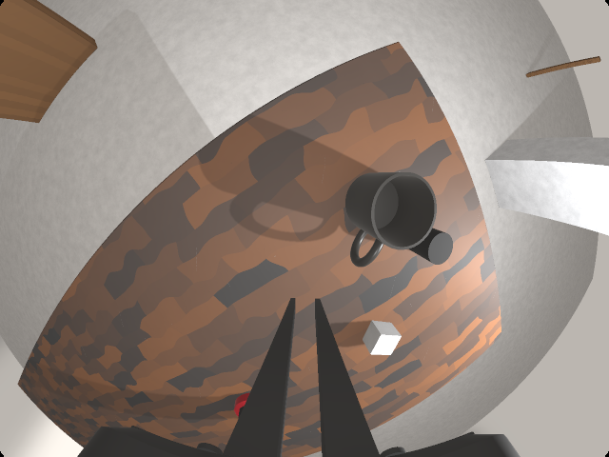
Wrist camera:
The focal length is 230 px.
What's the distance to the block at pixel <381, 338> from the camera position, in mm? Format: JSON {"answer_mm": 291}
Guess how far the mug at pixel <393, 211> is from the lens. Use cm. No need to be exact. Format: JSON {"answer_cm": 29}
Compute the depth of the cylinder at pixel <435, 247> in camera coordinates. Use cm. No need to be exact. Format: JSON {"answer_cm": 25}
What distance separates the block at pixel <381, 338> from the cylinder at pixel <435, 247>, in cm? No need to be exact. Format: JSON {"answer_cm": 15}
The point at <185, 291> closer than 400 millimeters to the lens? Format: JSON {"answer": true}
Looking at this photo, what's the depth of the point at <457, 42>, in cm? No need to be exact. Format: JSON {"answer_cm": 98}
